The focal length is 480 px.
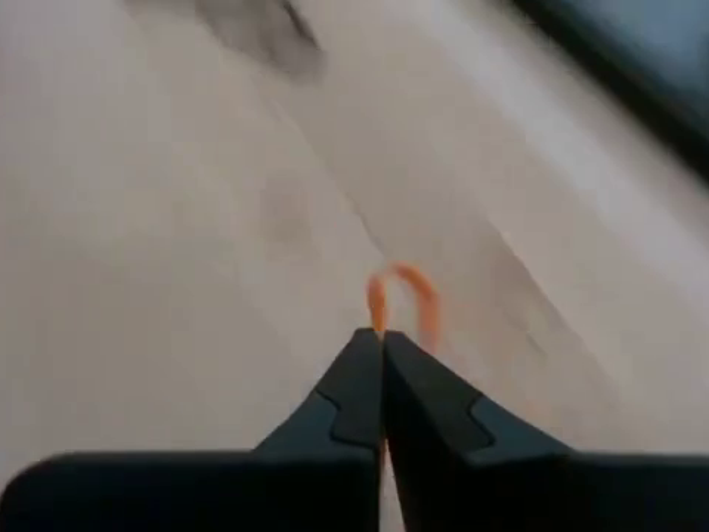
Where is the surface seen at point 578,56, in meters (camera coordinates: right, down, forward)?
(0.114, -0.107, 0.247)

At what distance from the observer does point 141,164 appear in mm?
167

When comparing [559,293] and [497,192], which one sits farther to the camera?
[497,192]

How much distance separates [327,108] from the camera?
20.0 cm

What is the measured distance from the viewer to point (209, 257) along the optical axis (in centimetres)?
15.2

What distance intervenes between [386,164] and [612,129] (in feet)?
0.386

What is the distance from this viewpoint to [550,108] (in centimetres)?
22.7

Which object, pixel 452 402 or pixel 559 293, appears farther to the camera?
pixel 559 293

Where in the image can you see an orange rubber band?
(399, 293)

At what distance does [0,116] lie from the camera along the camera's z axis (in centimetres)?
16.7

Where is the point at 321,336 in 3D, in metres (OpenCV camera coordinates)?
(-0.010, 0.021, 0.145)

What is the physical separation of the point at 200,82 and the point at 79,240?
8.6cm

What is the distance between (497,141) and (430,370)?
0.492 ft

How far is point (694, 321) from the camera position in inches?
6.86

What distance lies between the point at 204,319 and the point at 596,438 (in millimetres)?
121

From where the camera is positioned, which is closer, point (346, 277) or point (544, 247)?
point (346, 277)

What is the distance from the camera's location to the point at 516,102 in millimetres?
225

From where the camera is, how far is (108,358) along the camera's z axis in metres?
0.129
